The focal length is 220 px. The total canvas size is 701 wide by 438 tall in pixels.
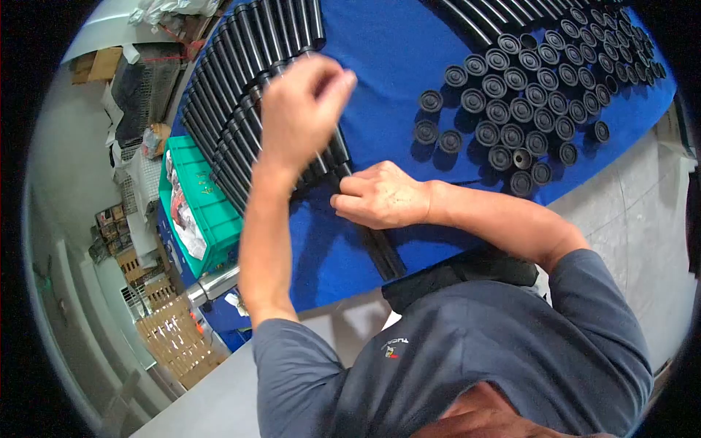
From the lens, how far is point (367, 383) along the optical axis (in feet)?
0.620

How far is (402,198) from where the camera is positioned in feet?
0.914

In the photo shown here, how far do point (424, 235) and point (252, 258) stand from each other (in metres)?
0.273

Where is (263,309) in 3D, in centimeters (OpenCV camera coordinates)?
(-14.1, 12.4, 27.7)

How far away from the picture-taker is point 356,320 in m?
0.935

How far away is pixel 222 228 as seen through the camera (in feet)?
1.613

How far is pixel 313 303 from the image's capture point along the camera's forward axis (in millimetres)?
549

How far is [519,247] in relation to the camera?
247mm

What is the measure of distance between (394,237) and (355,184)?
0.447ft

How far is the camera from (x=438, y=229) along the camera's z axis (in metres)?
0.370

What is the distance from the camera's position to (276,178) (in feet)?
0.700

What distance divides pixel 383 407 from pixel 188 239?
75.6 cm

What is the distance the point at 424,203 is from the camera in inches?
11.34

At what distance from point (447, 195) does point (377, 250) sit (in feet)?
0.553

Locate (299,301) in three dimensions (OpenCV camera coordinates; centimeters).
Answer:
(-17.6, 22.1, 57.6)

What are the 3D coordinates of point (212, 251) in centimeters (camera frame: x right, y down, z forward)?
(-40.1, 8.0, 49.4)
